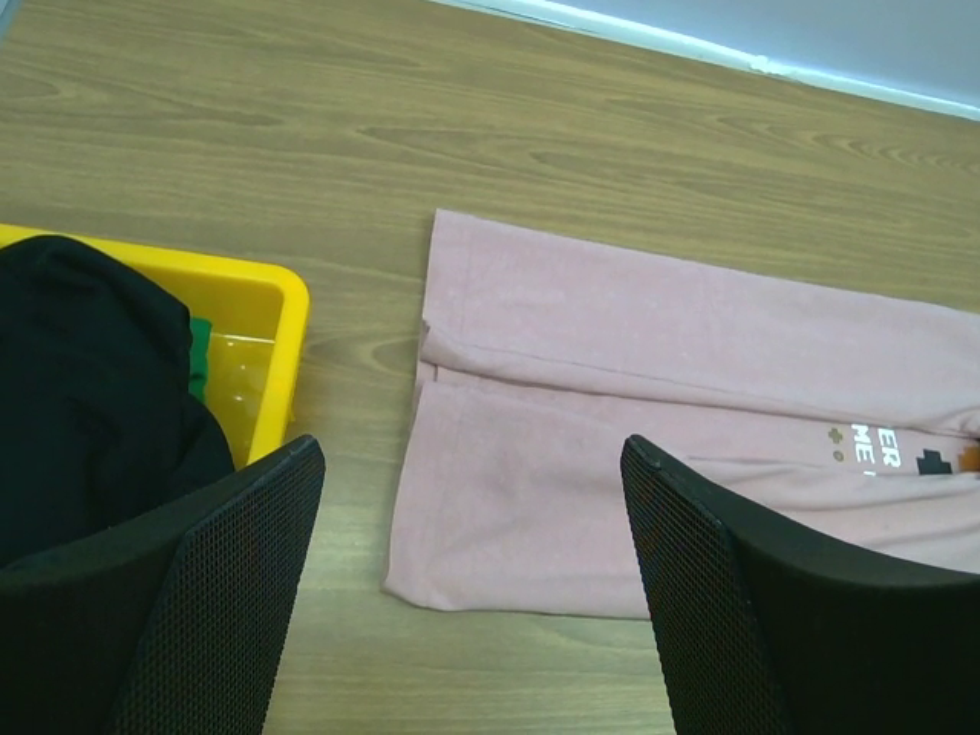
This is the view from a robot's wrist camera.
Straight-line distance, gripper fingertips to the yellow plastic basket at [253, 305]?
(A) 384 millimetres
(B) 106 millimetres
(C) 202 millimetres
C
